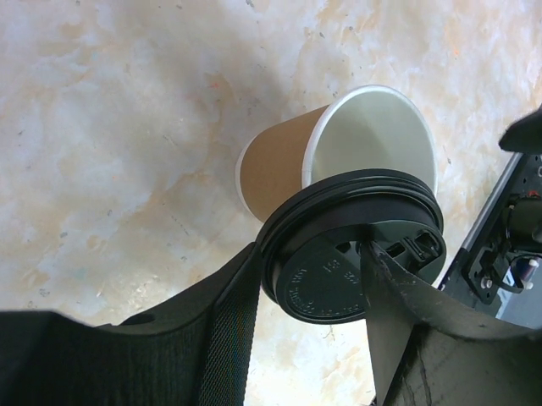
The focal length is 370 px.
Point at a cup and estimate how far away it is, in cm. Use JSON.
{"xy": [366, 133], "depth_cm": 20.3}
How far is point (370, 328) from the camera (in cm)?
12.0
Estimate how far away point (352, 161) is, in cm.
21.0
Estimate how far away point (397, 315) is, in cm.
8.4
